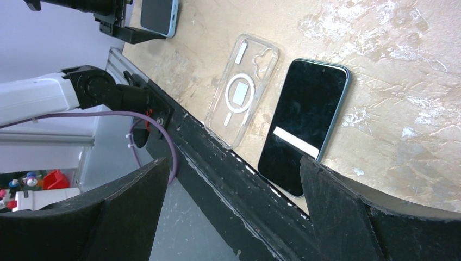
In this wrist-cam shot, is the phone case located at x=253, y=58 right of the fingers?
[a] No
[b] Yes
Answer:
b
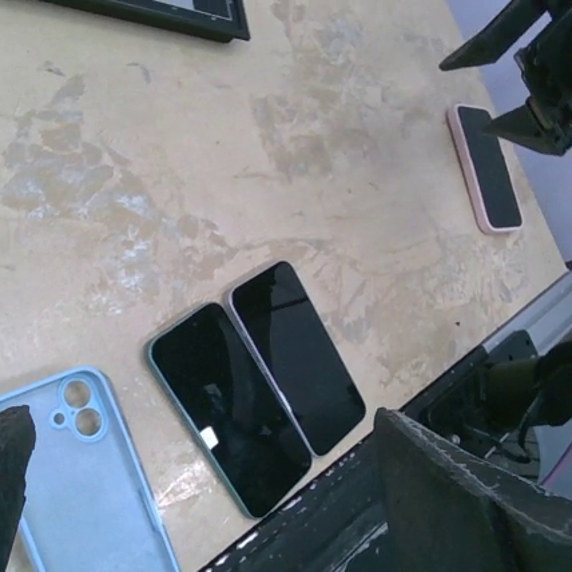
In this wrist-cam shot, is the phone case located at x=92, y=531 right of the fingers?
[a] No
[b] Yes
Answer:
a
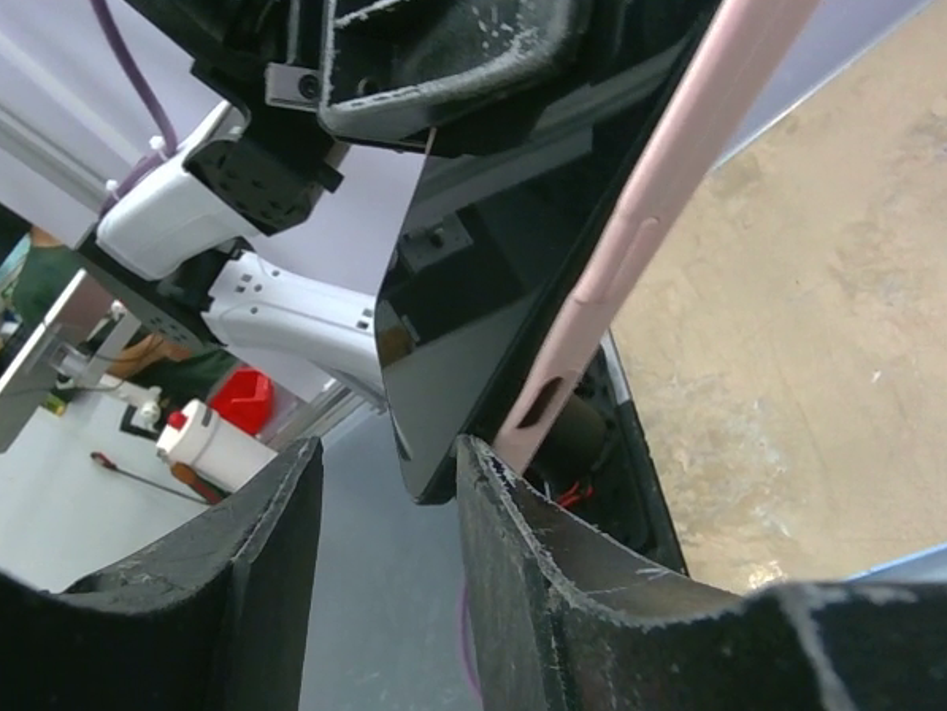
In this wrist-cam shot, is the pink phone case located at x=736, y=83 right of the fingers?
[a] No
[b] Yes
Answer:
b
